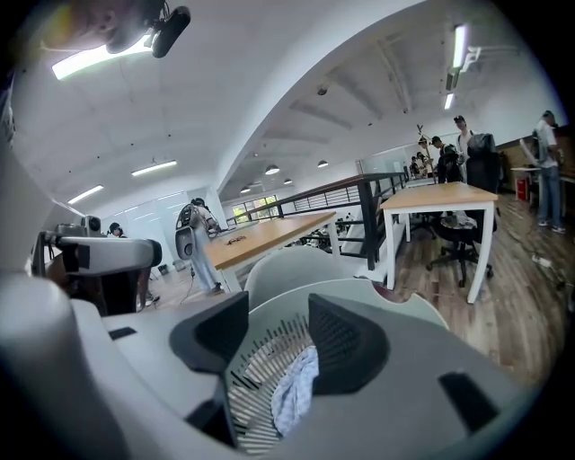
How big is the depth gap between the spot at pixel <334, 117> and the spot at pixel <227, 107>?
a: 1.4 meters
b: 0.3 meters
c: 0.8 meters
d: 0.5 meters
a
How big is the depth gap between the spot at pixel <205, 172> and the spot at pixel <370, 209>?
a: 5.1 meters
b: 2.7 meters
b
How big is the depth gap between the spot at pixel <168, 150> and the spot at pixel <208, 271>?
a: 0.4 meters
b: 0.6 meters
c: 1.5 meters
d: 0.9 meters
d
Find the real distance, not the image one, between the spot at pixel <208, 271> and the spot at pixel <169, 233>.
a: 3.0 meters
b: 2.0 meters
a
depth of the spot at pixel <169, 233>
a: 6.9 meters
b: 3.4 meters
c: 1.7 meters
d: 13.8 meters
b
